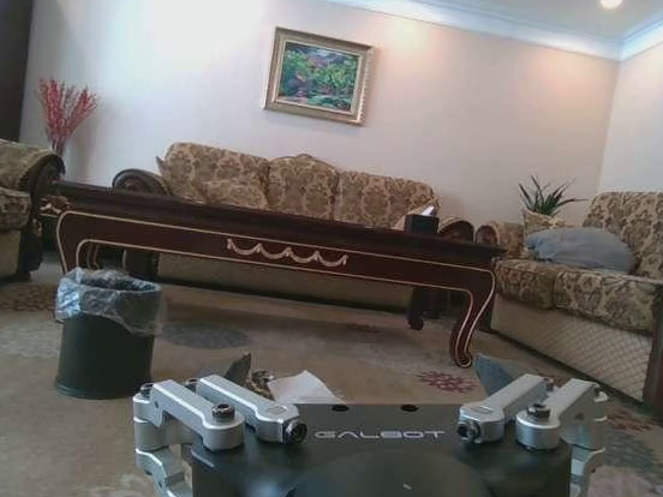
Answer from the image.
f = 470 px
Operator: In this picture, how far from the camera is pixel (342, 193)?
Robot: 3.57m
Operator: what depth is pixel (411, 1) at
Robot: 3.87m
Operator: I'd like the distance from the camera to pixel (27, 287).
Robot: 2.20m
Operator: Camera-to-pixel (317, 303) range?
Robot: 2.99m
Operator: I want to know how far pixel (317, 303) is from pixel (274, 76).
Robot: 1.92m
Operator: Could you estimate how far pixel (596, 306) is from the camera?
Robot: 1.79m
